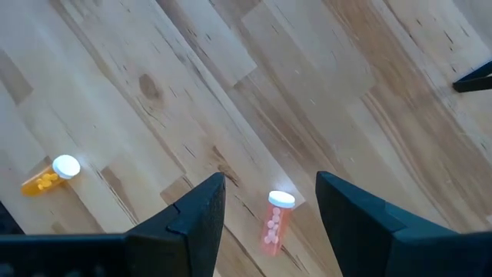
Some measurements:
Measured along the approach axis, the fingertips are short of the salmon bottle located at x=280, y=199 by 11.8 cm.
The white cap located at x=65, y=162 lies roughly 27.7 cm from the fingertips.
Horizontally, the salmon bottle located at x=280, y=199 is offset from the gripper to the right.
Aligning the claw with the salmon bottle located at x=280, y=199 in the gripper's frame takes 2.0 cm right and 9.0 cm down.
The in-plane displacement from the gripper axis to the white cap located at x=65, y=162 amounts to 22.0 cm left and 6.7 cm down.
